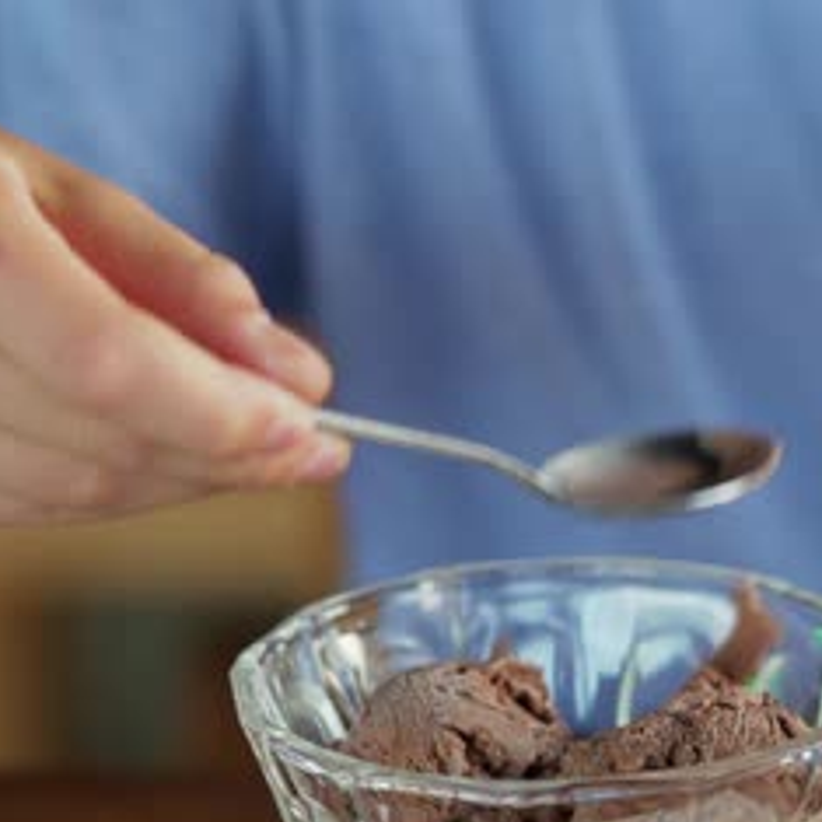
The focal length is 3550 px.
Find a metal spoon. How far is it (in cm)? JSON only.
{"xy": [606, 466], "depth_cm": 65.2}
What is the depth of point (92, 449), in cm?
52.0
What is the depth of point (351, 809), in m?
0.527
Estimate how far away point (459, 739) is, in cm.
54.5
